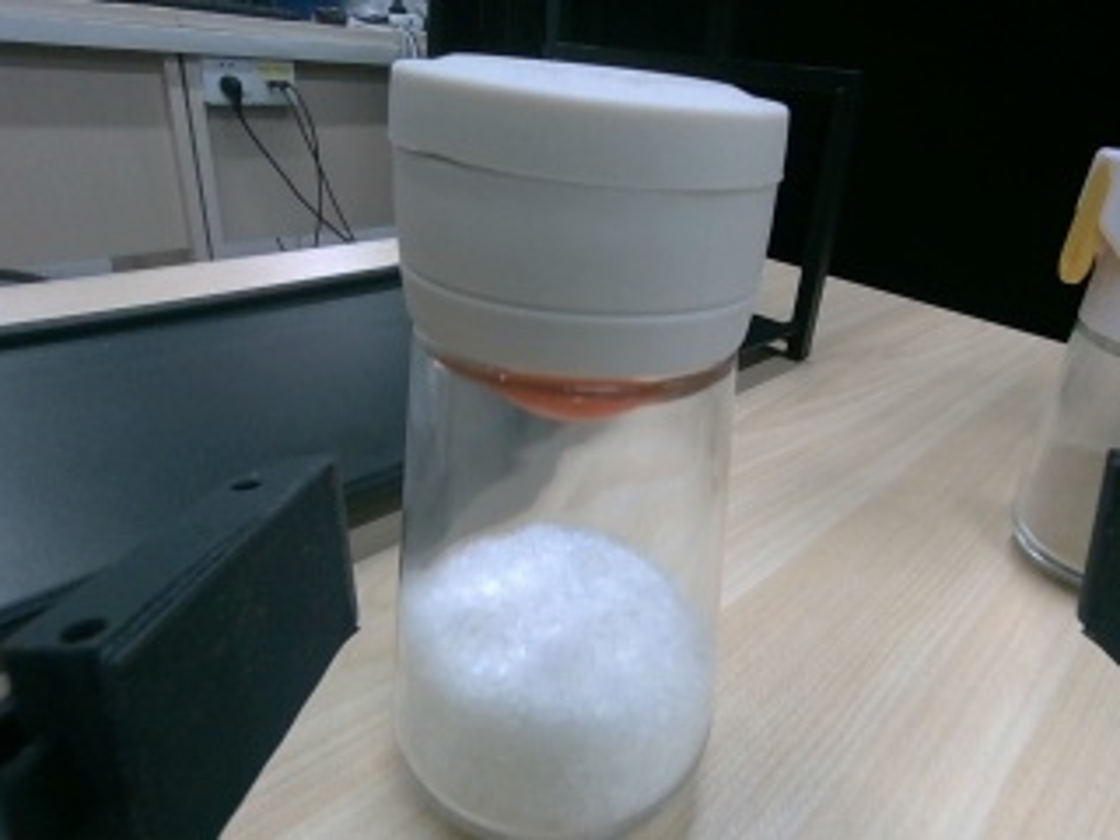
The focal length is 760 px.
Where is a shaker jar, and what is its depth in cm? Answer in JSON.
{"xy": [568, 456], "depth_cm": 9.8}
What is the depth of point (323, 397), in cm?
27.1
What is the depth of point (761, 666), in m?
0.174
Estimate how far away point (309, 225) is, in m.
1.581
